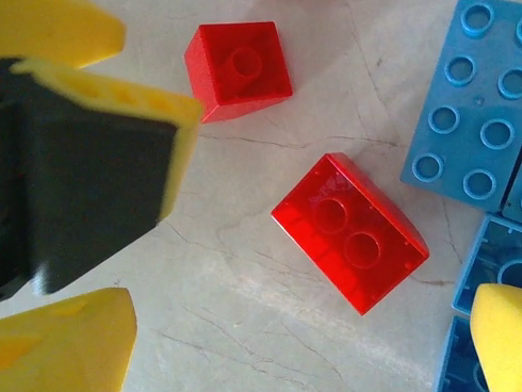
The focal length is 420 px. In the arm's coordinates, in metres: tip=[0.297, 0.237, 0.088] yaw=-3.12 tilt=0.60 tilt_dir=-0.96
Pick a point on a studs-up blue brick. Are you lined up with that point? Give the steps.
Studs-up blue brick: at (500, 47)
Going straight down, the gripper lands at: (357, 256)
Error right in the image: about 0.045 m
Error up in the image: about 0.067 m
Image right, in the arm's axes = (cos(yaw), sin(yaw)) = (cos(-3.12), sin(-3.12)) = (-1.000, -0.022)
Image up, in the arm's axes = (-sin(yaw), cos(yaw)) = (0.022, -1.000)
Move = error right * image right + error up * image up = 0.045 * (-1.000, -0.022) + 0.067 * (0.022, -1.000) = (-0.044, -0.068) m
Goal = tip + move = (0.297, 0.237) + (-0.044, -0.068) = (0.253, 0.169) m
Distance to move = sqrt((-0.044)^2 + (-0.068)^2) = 0.081 m
Lined up (within 0.02 m)? 0.081 >= 0.02, so no
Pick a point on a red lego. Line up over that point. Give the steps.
Red lego: at (356, 234)
Going straight down, the gripper lands at: (357, 256)
Error right in the image: about -0.001 m
Error up in the image: about 0.007 m
Image right, in the arm's axes = (cos(yaw), sin(yaw)) = (cos(-3.12), sin(-3.12)) = (-1.000, -0.022)
Image up, in the arm's axes = (-sin(yaw), cos(yaw)) = (0.022, -1.000)
Move = error right * image right + error up * image up = -0.001 * (-1.000, -0.022) + 0.007 * (0.022, -1.000) = (0.001, -0.007) m
Goal = tip + move = (0.297, 0.237) + (0.001, -0.007) = (0.298, 0.230) m
Distance to move = sqrt(0.001^2 + (-0.007)^2) = 0.007 m
Already lined up (within 0.02 m)? 0.007 < 0.02, so yes
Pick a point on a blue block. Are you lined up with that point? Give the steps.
Blue block: at (511, 255)
Going straight down, the gripper lands at: (357, 256)
Error right in the image: about 0.048 m
Error up in the image: about 0.003 m
Image right, in the arm's axes = (cos(yaw), sin(yaw)) = (cos(-3.12), sin(-3.12)) = (-1.000, -0.022)
Image up, in the arm's axes = (-sin(yaw), cos(yaw)) = (0.022, -1.000)
Move = error right * image right + error up * image up = 0.048 * (-1.000, -0.022) + 0.003 * (0.022, -1.000) = (-0.048, -0.004) m
Goal = tip + move = (0.297, 0.237) + (-0.048, -0.004) = (0.249, 0.233) m
Distance to move = sqrt((-0.048)^2 + (-0.004)^2) = 0.048 m
Lined up (within 0.02 m)? 0.048 >= 0.02, so no
